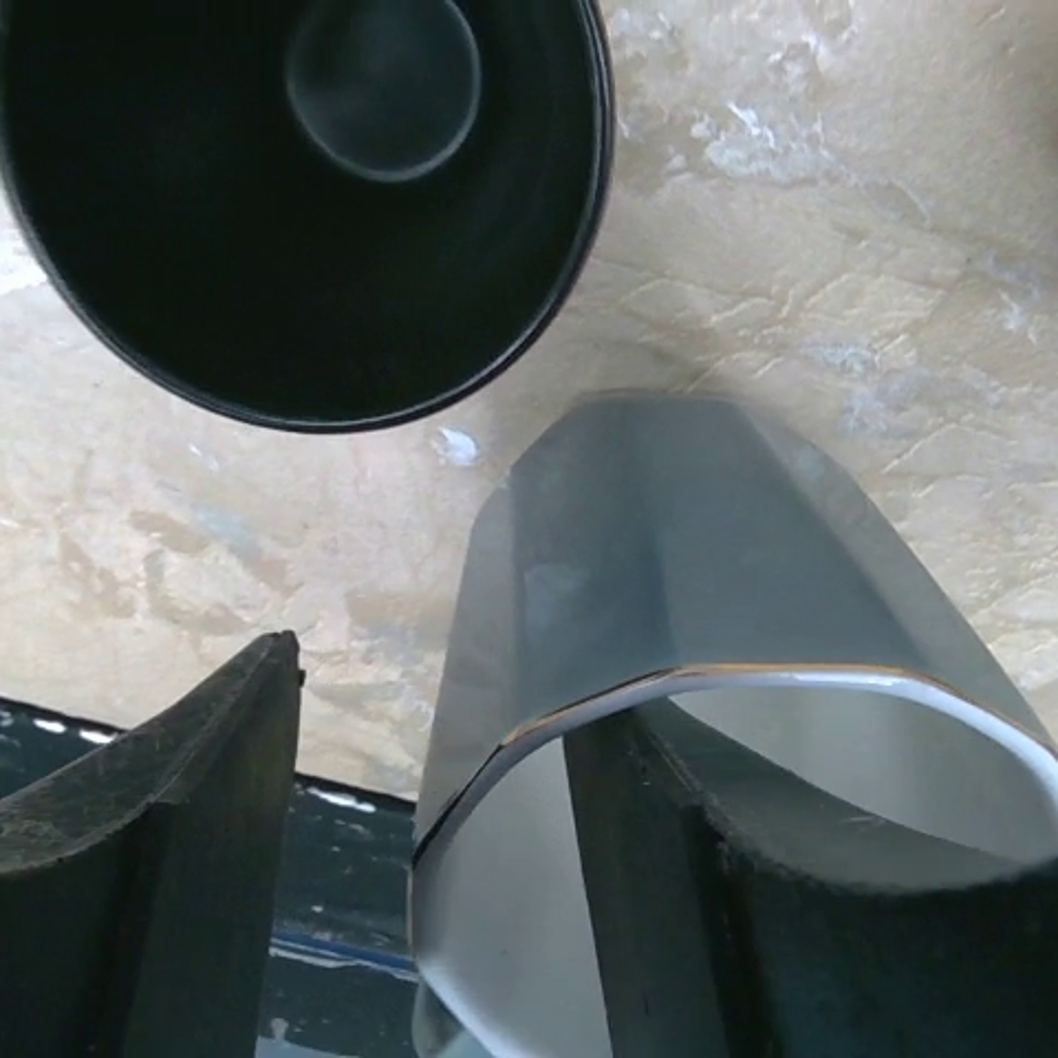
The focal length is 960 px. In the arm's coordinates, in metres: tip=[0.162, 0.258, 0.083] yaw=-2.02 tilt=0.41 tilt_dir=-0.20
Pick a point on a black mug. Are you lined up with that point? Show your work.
Black mug: at (305, 170)
Where the gripper would land: (424, 711)
Gap right in the image ≈ -0.028 m
Gap up in the image ≈ 0.076 m
Image right, in the arm's axes = (cos(yaw), sin(yaw)) = (cos(-2.02), sin(-2.02)) = (-0.434, -0.901)
Image up, in the arm's axes = (-sin(yaw), cos(yaw)) = (0.901, -0.434)
Move = gap right · image right + gap up · image up = -0.028 · (-0.434, -0.901) + 0.076 · (0.901, -0.434) = (0.081, -0.008) m
New position = tip + move = (0.162, 0.258) + (0.081, -0.008) = (0.243, 0.250) m
Length of the move = √(0.081² + (-0.008)²) = 0.081 m
Lined up (within 0.02 m)? 0.081 ≥ 0.02, so no
